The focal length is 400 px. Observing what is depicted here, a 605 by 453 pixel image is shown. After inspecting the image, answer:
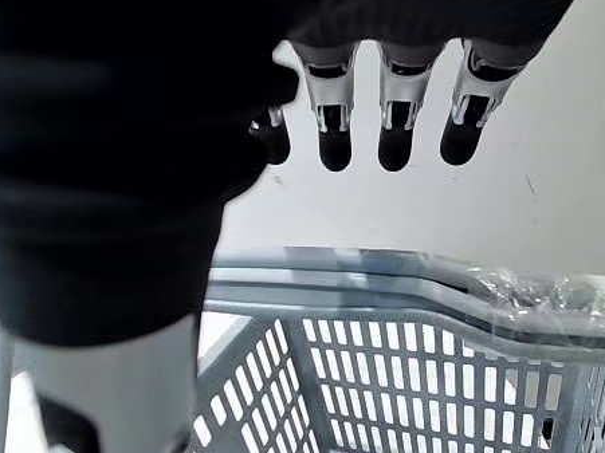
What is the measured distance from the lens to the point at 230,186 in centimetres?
6.5

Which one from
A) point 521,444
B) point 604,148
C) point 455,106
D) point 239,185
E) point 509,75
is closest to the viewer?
point 239,185

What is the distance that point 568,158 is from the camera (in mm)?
491

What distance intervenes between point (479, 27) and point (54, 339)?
0.304 ft

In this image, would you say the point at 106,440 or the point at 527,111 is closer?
the point at 106,440

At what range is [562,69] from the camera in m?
0.450

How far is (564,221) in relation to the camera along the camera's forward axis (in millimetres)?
526

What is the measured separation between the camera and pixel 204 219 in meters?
0.064

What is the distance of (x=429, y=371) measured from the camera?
0.334 meters

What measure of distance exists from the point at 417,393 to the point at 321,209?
1.101 ft

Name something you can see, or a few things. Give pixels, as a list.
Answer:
- plastic-wrapped handle (499, 288)

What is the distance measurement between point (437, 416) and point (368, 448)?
87 millimetres

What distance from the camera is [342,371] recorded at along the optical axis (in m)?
0.360

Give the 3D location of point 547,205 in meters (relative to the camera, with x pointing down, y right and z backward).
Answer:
(-0.028, 0.327, -0.522)

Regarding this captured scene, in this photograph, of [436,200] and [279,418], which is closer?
[279,418]

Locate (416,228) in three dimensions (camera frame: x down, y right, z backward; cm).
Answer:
(0.3, 17.0, -59.3)

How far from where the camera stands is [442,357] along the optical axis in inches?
12.77
